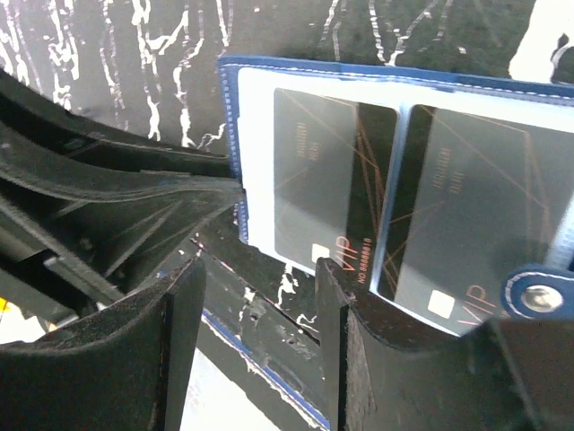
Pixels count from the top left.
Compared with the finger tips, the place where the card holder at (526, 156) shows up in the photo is higher.
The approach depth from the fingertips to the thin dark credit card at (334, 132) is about 40 mm.
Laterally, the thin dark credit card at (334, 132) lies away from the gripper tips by 30 mm right.
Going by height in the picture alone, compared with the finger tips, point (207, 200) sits higher.
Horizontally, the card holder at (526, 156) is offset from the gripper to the right.
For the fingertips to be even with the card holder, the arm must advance 6 mm.
